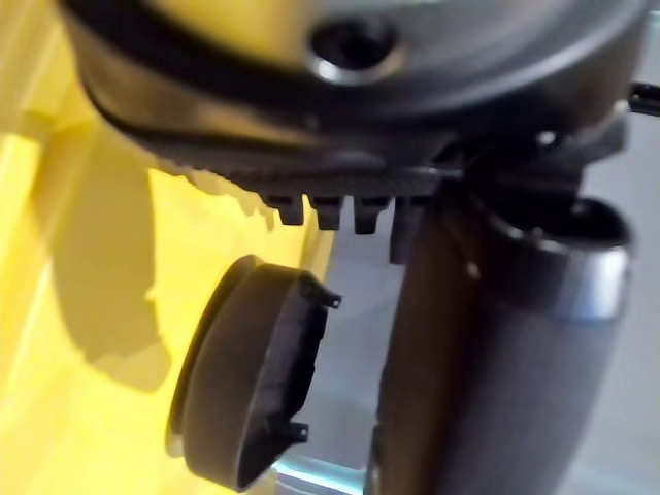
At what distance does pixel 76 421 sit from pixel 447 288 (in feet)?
0.476

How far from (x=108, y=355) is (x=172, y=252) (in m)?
0.049

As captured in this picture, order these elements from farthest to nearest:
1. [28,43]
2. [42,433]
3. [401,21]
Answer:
[42,433]
[28,43]
[401,21]

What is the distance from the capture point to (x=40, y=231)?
89 mm

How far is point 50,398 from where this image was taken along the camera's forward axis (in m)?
0.103

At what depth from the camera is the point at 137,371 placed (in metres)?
0.139

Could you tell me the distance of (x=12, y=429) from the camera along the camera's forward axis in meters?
0.092

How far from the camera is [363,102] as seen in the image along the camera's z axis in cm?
4.4

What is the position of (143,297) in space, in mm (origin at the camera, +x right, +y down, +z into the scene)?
(-86, 14, 132)

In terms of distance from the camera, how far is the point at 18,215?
0.269 feet

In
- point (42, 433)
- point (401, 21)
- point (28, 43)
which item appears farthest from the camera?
point (42, 433)

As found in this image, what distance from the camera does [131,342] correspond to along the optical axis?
13.2cm

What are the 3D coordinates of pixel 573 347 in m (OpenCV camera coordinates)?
(0.031, 0.011, 0.041)

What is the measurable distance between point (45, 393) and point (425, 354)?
125 mm

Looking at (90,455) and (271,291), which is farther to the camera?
(271,291)

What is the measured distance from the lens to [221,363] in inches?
6.47

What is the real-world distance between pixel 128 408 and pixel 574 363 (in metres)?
0.169

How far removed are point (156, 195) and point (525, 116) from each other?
0.132 metres

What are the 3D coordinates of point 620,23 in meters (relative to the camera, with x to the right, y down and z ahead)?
(0.036, -0.032, 0.039)

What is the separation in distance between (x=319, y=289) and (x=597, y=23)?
0.623 feet

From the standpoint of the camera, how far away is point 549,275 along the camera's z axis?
39 mm

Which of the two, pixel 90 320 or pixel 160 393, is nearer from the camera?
pixel 90 320
